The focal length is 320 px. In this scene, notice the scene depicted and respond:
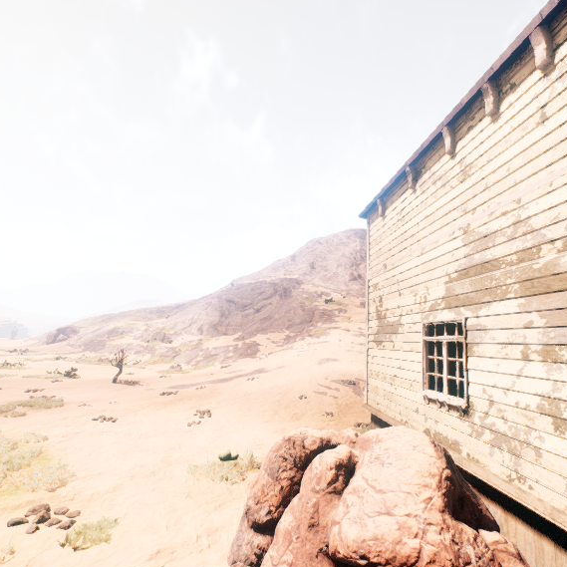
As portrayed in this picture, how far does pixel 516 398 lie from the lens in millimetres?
4236

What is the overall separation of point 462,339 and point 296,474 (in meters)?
3.55

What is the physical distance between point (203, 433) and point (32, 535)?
17.0 ft

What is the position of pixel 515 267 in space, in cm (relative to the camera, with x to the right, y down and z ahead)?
(330, -22, 444)

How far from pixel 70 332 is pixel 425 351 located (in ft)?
172

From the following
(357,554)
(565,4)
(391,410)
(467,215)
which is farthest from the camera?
(391,410)

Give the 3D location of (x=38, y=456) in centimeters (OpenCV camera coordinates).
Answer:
(-544, 386, 711)

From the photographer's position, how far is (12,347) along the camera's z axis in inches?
1766

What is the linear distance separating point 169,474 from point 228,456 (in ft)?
4.47

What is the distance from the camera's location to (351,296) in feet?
127

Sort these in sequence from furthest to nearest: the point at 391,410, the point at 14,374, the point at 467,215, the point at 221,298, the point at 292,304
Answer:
the point at 221,298, the point at 292,304, the point at 14,374, the point at 391,410, the point at 467,215

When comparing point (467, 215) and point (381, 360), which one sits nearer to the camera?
point (467, 215)

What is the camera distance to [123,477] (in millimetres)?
6255

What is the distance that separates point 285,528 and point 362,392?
12.2 metres

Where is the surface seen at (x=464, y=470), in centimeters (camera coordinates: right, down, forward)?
(310, 320, 525)

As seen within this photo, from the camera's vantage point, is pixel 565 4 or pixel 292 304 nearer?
pixel 565 4

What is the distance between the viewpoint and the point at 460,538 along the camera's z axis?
279 cm

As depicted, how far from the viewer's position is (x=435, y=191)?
6694mm

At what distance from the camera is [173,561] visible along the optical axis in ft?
12.9

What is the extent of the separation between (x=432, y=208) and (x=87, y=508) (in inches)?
330

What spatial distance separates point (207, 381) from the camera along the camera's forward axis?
17.3 meters

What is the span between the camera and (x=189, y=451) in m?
7.82

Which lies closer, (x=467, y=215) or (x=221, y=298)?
(x=467, y=215)
